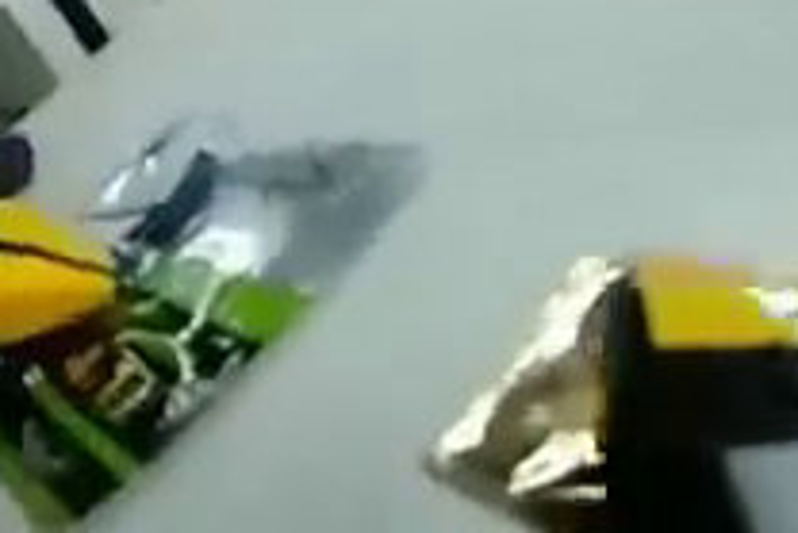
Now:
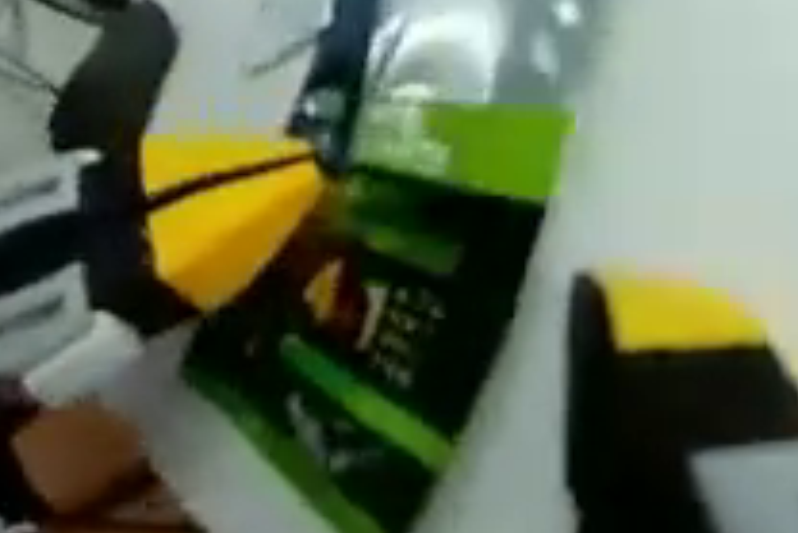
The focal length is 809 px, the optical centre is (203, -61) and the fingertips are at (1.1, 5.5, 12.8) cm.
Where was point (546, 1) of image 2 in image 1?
[321, 232]
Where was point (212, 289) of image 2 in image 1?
[2, 328]
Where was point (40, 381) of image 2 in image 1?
out of view
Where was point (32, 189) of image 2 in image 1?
out of view
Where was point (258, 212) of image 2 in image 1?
[59, 289]
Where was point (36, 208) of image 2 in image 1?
out of view
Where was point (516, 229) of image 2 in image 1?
[239, 355]
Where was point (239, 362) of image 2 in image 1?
out of view
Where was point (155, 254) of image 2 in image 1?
out of view
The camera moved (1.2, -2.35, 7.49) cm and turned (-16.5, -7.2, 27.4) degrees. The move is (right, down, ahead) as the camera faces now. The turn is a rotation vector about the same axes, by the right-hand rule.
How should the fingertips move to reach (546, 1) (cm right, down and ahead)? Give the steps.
Same point in image 1: (321, 232)
Lens distortion: too large to triangulate
Depth ≈ 15.9 cm
Right of the camera ≈ 7.2 cm
Down from the camera ≈ 1.3 cm
Offset = (right, down, depth) - fingertips = (7.2, 1.3, 15.9) - (1.1, 5.5, 12.8) = (6.1, -4.2, 3.1) cm
Is that point where the fingertips would close? no
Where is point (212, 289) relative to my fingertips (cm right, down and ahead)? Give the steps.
Same point in image 1: (2, 328)
Lens distortion: too large to triangulate
Depth ≈ 19.2 cm
Right of the camera ≈ 0.2 cm
Down from the camera ≈ 8.9 cm
Offset = (right, down, depth) - fingertips = (0.2, 8.9, 19.2) - (1.1, 5.5, 12.8) = (-0.9, 3.4, 6.4) cm
Is that point where the fingertips would close? no
